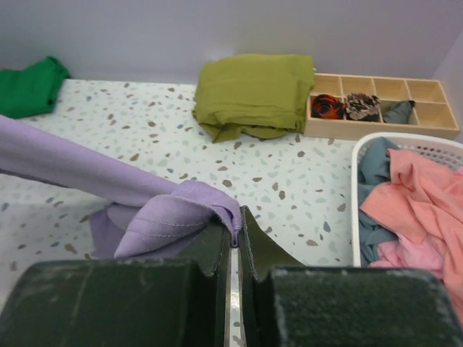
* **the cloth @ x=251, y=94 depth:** 59.5 centimetres
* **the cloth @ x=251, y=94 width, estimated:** 24.6 centimetres
